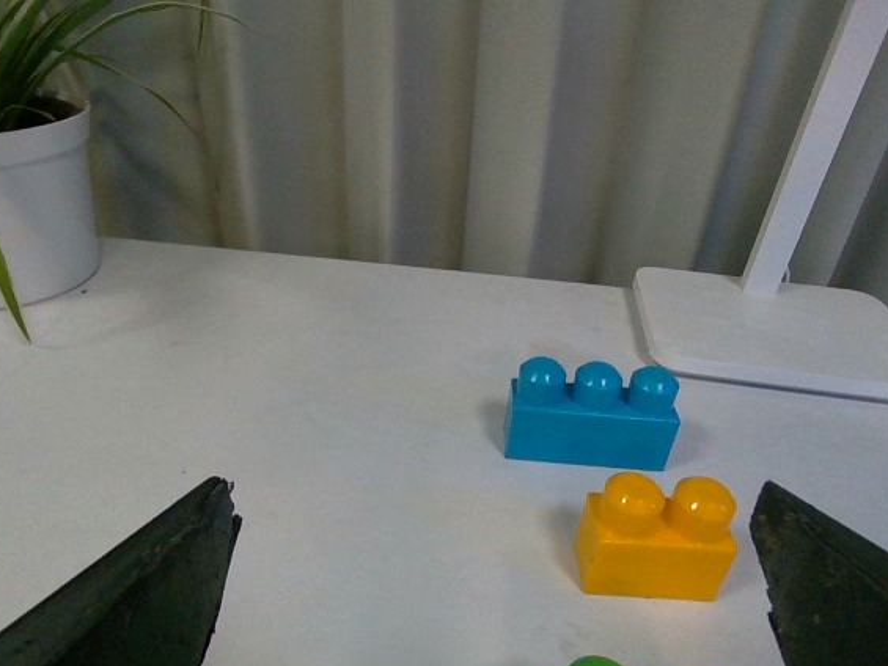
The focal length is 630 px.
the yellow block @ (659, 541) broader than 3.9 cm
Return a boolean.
True
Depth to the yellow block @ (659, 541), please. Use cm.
Approximately 28.5 cm.
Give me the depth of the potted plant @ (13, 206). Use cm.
Approximately 45.7 cm.
